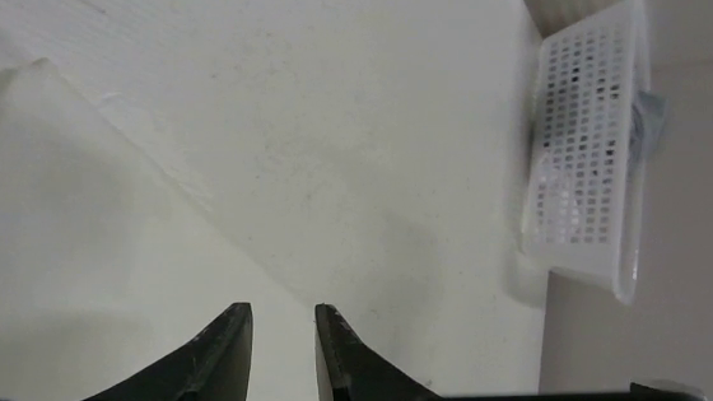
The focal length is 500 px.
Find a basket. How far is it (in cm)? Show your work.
Pixel: (593, 164)
Edge pixels: (533, 139), (629, 147)
Size in the image = √((629 − 533)² + (147 − 139)²) = 96 px
Real size ≈ 10.6 cm
Distance from the camera = focal length × real size ÷ size in the image = 500 × 10.6 ÷ 96 = 55.2 cm
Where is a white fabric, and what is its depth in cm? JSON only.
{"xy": [51, 241], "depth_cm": 17.0}
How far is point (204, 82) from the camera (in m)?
0.217
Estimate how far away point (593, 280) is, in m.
0.564
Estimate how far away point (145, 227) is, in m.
0.198
